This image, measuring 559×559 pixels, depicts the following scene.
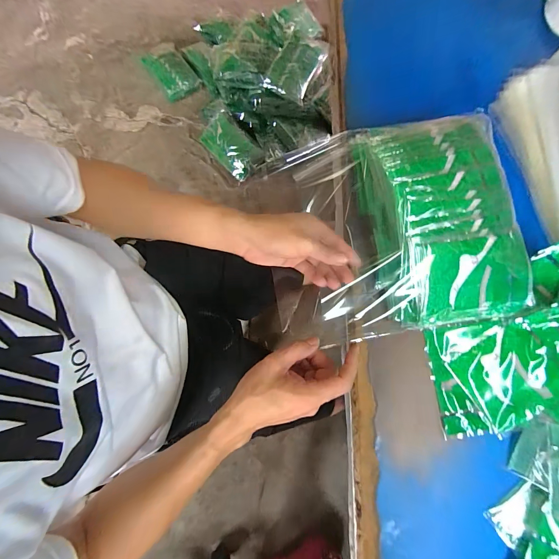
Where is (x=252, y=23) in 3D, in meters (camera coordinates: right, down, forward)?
(-0.108, -1.009, 1.182)

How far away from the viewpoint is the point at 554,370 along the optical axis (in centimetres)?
36.5

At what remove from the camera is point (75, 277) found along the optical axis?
0.311 meters

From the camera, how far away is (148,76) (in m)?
1.264

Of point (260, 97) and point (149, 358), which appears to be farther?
point (260, 97)

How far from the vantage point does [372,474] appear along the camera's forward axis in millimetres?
369

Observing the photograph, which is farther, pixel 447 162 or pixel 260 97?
pixel 260 97

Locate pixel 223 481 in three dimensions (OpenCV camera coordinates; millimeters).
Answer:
(-184, 668, 992)

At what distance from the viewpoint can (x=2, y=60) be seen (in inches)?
53.95

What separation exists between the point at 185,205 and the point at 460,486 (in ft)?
1.567

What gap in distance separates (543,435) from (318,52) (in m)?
1.260

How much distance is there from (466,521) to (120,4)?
216.6 cm

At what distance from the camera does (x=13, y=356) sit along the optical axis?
9.08 inches

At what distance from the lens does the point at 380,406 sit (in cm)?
38.8

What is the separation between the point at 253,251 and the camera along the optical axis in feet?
1.185

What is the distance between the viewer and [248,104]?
1148mm

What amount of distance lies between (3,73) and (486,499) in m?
2.201

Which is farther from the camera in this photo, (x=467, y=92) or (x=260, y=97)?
(x=260, y=97)

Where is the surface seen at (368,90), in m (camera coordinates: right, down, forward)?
(0.204, -0.430, 0.684)

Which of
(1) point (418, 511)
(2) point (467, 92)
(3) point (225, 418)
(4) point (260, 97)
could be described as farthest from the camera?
(4) point (260, 97)

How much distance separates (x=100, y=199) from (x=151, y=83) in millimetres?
1167

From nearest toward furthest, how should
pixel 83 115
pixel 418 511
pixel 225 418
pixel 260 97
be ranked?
pixel 225 418 < pixel 418 511 < pixel 260 97 < pixel 83 115

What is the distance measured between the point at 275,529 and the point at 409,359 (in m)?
0.922
